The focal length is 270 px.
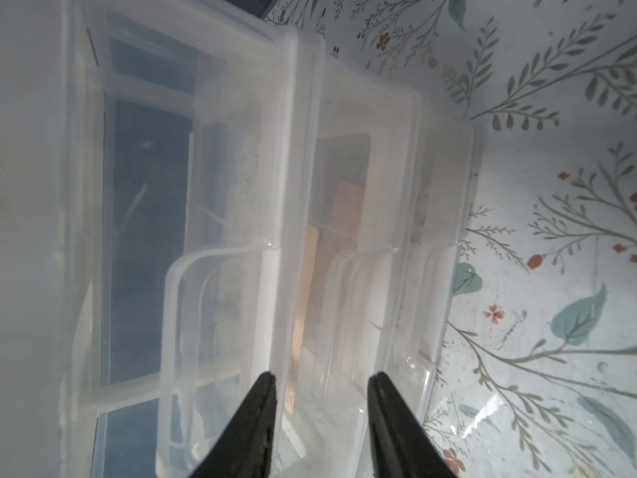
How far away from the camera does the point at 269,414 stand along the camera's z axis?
8.5 centimetres

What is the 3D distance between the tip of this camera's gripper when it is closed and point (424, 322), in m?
0.13

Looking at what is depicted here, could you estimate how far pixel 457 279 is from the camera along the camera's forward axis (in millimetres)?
183

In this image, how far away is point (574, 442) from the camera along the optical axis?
0.13 m

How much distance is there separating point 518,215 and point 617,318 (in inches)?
2.42

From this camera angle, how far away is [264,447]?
81 mm

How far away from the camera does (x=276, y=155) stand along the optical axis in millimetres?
101

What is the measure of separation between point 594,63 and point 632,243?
0.276 feet

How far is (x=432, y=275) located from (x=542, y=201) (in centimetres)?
7.9

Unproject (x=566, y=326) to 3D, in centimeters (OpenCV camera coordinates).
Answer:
(12.9, 4.2, 13.6)

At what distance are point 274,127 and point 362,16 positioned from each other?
0.24 meters

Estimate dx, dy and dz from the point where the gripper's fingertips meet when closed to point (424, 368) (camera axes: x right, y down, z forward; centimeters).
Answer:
(7.6, 4.1, 10.4)

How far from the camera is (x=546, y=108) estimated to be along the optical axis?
0.14 m

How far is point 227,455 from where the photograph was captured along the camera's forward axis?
0.203 feet

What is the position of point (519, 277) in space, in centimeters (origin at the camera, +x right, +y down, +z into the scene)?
(11.7, 2.1, 15.3)

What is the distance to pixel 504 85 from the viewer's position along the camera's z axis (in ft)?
0.53

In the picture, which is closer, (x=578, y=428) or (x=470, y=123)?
(x=578, y=428)

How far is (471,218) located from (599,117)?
7.4 centimetres

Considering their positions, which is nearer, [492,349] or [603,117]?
[603,117]

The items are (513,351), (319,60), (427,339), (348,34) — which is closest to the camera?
(319,60)

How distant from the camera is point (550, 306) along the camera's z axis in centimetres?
14.2

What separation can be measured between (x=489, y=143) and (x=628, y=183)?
0.222ft

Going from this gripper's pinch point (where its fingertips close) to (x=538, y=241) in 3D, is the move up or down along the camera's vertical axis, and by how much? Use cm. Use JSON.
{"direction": "up", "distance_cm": 4.8}

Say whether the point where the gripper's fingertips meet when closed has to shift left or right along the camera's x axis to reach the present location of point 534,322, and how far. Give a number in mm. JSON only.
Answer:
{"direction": "right", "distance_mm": 118}

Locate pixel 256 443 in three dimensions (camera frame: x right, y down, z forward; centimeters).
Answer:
(-1.6, 5.0, 7.2)

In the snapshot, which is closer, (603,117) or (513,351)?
(603,117)

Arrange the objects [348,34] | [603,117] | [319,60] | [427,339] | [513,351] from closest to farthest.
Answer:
[319,60], [603,117], [513,351], [427,339], [348,34]
